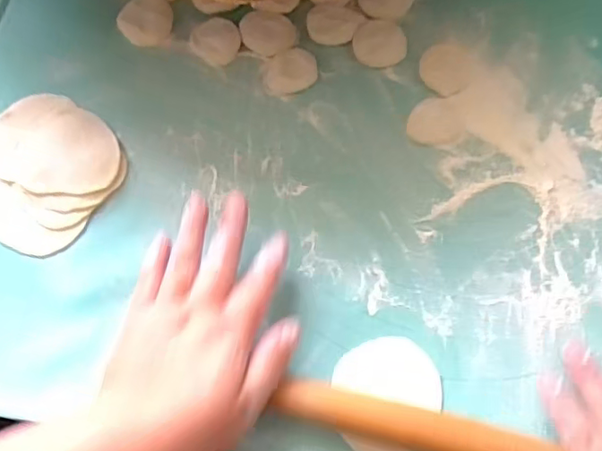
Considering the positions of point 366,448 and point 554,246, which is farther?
point 554,246

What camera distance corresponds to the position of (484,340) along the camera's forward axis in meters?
0.36

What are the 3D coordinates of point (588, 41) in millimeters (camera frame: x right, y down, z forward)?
(217, -139, 443)

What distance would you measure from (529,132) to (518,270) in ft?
0.33

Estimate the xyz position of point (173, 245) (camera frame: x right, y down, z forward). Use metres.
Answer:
(-0.076, 0.012, 0.352)

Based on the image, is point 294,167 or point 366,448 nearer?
point 366,448

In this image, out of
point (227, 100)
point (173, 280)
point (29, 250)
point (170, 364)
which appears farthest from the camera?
point (227, 100)

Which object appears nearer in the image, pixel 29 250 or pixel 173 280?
pixel 173 280

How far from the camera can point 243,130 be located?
41.3cm

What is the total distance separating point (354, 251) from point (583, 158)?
0.17 metres

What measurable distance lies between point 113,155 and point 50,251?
0.07 meters

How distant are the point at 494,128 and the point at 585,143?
0.213 feet

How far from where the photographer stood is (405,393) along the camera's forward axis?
353 millimetres

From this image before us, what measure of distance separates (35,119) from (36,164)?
0.117ft

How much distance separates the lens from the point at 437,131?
0.41 metres

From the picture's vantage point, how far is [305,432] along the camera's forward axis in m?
0.34

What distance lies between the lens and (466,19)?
44.5cm

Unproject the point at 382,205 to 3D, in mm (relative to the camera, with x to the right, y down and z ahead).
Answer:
(55, -13, 395)

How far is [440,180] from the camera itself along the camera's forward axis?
15.81 inches

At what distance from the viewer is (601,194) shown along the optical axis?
1.311ft

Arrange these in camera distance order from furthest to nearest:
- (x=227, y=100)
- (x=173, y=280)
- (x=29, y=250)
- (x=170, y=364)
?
(x=227, y=100) → (x=29, y=250) → (x=173, y=280) → (x=170, y=364)

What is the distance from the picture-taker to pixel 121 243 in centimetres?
38.4

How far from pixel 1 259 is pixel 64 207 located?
50 millimetres
